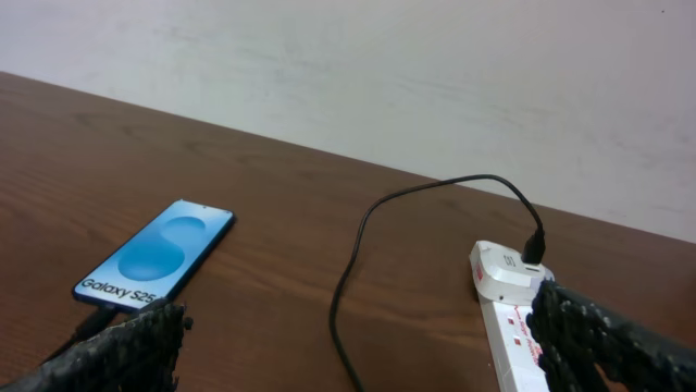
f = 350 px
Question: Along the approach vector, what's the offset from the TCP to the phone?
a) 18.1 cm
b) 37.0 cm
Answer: a

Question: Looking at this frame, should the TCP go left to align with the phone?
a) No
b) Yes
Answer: b

